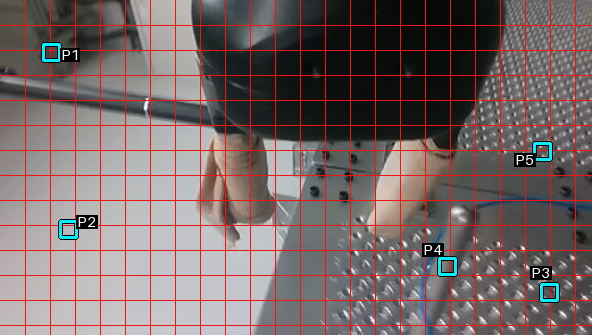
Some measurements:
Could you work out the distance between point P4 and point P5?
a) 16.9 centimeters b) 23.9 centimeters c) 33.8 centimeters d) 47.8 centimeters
c
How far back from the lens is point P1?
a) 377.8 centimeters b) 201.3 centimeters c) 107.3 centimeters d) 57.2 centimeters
b
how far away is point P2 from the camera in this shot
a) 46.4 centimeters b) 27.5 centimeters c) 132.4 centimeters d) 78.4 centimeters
c
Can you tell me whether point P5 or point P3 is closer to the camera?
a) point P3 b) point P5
a
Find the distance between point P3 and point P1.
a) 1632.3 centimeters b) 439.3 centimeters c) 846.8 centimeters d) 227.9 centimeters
d
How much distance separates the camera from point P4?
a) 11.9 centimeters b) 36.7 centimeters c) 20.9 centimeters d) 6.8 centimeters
c
